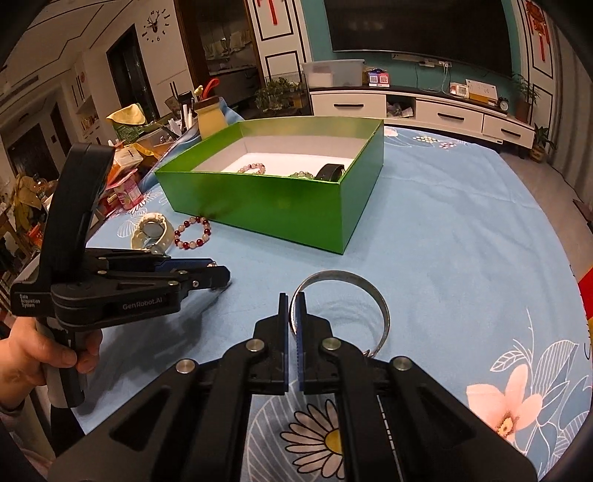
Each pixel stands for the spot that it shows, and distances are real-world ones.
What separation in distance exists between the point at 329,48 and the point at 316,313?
7.086ft

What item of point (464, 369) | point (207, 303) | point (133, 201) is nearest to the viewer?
point (464, 369)

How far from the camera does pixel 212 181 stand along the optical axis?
22.1 cm

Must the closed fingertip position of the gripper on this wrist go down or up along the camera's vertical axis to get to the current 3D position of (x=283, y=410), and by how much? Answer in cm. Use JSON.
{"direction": "down", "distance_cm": 7.1}

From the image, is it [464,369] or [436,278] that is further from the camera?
[436,278]

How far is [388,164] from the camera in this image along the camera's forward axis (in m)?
0.319

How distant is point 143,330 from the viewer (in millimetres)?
172

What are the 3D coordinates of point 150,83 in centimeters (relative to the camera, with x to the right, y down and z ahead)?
(-193.1, -213.0, 207.1)

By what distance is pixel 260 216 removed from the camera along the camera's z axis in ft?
0.735

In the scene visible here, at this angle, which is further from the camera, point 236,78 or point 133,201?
point 236,78

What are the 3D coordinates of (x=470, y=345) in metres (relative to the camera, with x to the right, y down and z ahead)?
(0.131, 0.076, 0.117)

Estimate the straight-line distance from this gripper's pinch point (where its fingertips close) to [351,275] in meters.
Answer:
0.039

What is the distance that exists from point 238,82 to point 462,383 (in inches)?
153.34

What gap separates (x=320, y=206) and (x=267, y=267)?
0.075m

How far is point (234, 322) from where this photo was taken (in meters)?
0.172

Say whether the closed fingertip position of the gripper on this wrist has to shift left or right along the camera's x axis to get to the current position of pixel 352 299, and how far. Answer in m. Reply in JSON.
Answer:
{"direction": "right", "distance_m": 0.045}

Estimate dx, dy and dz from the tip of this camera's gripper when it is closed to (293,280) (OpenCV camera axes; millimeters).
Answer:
(-1, -3, 65)

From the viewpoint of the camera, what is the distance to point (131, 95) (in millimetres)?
2448

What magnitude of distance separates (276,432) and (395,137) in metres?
0.504

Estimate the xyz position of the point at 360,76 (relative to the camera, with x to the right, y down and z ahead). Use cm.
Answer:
(51.2, -125.0, 134.8)

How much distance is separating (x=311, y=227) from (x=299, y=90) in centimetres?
197.7

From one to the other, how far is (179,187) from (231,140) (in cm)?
17.7

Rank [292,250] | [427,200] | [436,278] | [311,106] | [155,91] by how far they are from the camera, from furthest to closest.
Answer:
[155,91], [311,106], [427,200], [292,250], [436,278]

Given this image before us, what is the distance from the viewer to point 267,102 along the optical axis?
5.762 ft

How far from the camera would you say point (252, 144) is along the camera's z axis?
1.362ft

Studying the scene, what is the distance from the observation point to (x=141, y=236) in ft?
0.855
